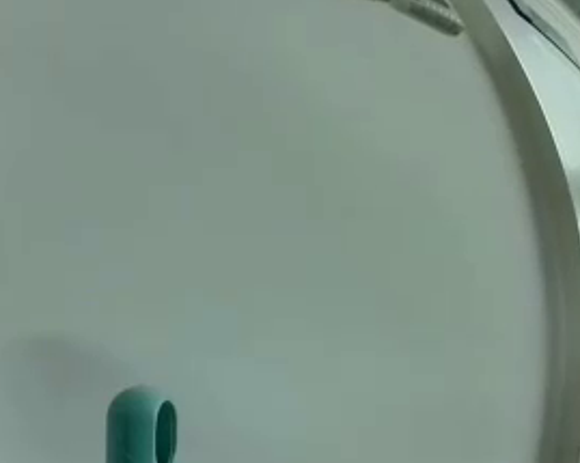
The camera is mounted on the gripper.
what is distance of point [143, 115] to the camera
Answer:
23.0 cm
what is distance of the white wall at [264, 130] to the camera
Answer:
26.5 cm
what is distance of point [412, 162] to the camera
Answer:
32.5 cm
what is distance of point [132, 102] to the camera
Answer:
23.1 cm
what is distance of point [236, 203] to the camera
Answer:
23.2 cm
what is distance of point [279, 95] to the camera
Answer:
28.6 cm
